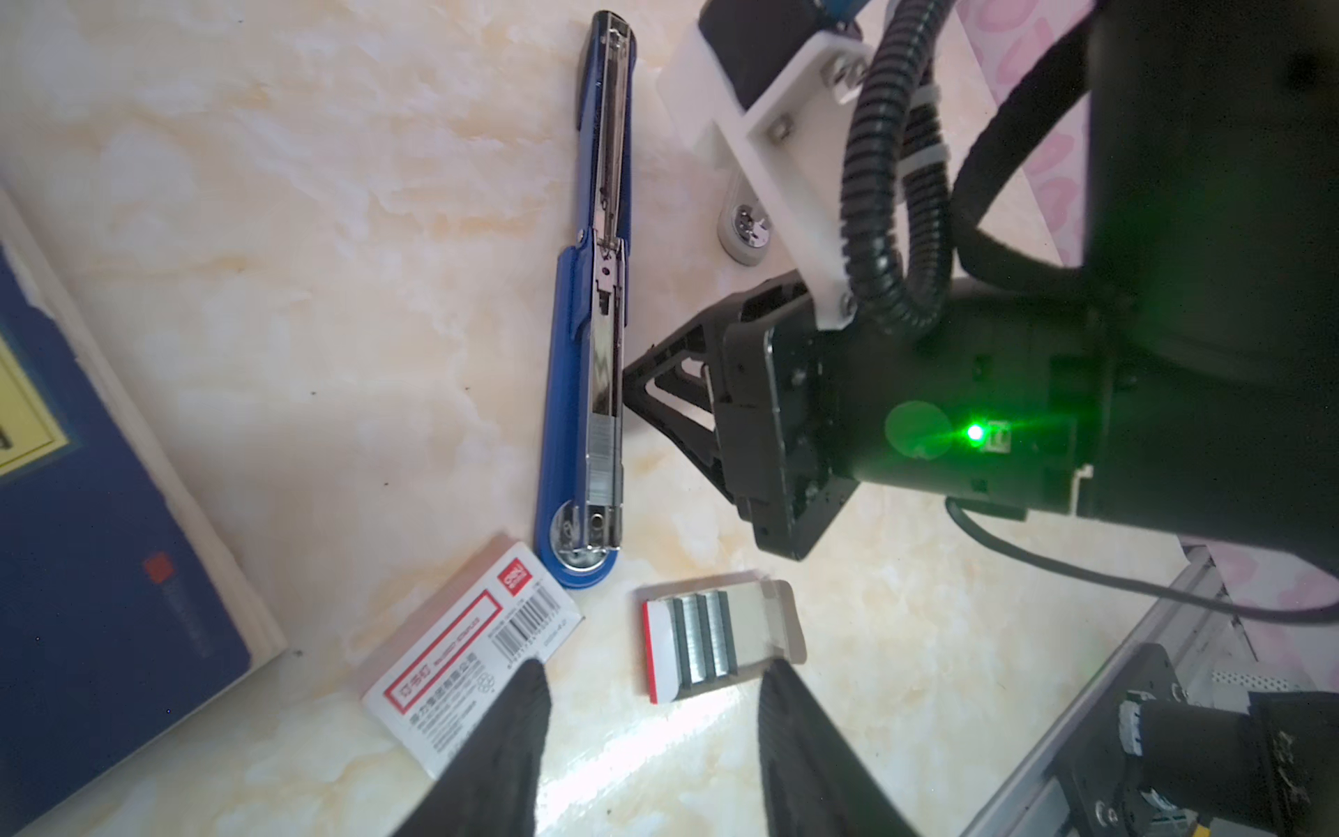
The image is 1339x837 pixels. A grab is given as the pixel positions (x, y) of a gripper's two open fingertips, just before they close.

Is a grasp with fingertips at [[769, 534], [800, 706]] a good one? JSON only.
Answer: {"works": true}

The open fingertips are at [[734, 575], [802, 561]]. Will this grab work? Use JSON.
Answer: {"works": false, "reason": "slips"}

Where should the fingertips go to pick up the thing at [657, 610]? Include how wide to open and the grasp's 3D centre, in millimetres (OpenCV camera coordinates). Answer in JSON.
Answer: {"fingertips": [[741, 630], [818, 634]], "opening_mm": 51, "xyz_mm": [66, 103, 239]}

